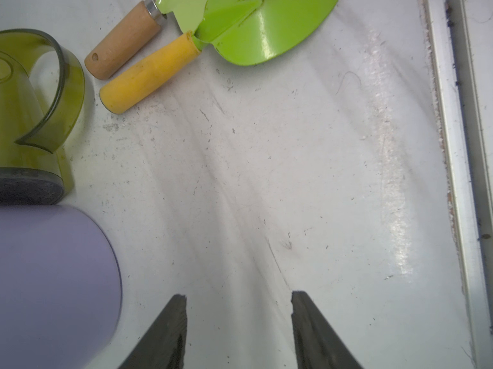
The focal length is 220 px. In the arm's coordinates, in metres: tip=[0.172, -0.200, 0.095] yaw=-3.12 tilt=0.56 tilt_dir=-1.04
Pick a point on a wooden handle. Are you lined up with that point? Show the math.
Wooden handle: at (129, 87)
Where the gripper would land: (259, 247)
Error right in the image: about -0.101 m
Error up in the image: about 0.123 m
Image right, in the arm's axes = (cos(yaw), sin(yaw)) = (cos(-3.12), sin(-3.12)) = (-1.000, -0.022)
Image up, in the arm's axes = (-sin(yaw), cos(yaw)) = (0.022, -1.000)
Move = error right * image right + error up * image up = -0.101 * (-1.000, -0.022) + 0.123 * (0.022, -1.000) = (0.104, -0.121) m
New position = tip + move = (0.172, -0.200) + (0.104, -0.121) = (0.276, -0.321) m
Distance to move = sqrt(0.104^2 + (-0.121)^2) = 0.160 m
Lined up (within 0.02 m)? 0.160 >= 0.02, so no
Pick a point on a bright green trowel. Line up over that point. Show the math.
Bright green trowel: at (255, 21)
Where the gripper would land: (259, 247)
Error right in the image: about 0.002 m
Error up in the image: about 0.156 m
Image right, in the arm's axes = (cos(yaw), sin(yaw)) = (cos(-3.12), sin(-3.12)) = (-1.000, -0.022)
Image up, in the arm's axes = (-sin(yaw), cos(yaw)) = (0.022, -1.000)
Move = error right * image right + error up * image up = 0.002 * (-1.000, -0.022) + 0.156 * (0.022, -1.000) = (0.001, -0.156) m
New position = tip + move = (0.172, -0.200) + (0.001, -0.156) = (0.173, -0.356) m
Distance to move = sqrt(0.001^2 + (-0.156)^2) = 0.156 m
Lined up before the move (within 0.02 m)? 0.156 >= 0.02, so no
